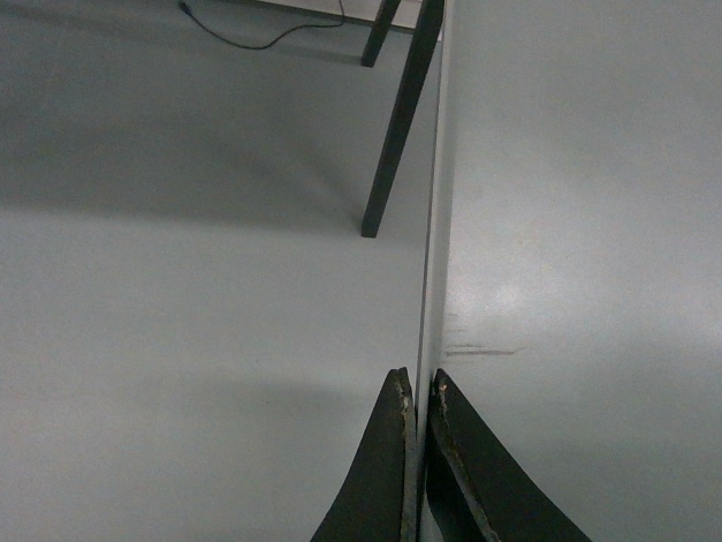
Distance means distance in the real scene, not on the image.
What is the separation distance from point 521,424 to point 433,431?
3.4 cm

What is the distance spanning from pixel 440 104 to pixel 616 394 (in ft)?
0.264

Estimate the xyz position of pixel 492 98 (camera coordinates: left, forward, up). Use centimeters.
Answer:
(-3.5, 12.4, 4.6)

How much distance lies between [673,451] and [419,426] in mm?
66

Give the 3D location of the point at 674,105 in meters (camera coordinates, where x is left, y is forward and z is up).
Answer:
(-0.090, 0.133, 0.048)

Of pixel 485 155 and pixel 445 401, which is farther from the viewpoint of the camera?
pixel 485 155

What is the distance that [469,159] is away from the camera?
0.392 feet

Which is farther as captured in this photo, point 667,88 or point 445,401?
point 667,88

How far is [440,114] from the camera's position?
113 millimetres

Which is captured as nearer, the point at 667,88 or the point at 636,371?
the point at 636,371

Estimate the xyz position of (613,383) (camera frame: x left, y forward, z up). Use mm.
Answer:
(-59, 107, -26)

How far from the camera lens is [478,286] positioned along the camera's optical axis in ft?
0.368

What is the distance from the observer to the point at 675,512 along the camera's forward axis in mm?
106

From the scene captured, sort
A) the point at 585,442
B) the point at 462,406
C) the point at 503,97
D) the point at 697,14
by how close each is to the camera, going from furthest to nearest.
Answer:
the point at 697,14 > the point at 503,97 > the point at 585,442 > the point at 462,406

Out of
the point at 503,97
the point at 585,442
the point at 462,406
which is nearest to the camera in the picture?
the point at 462,406

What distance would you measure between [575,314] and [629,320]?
0.049 ft

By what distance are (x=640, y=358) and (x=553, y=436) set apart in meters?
0.029

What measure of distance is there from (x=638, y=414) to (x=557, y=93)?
86 millimetres

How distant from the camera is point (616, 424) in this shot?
10.4cm

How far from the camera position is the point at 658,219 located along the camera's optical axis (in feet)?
0.405

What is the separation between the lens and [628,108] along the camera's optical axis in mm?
131

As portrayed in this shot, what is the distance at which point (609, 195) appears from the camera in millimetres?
124

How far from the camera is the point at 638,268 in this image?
119 millimetres
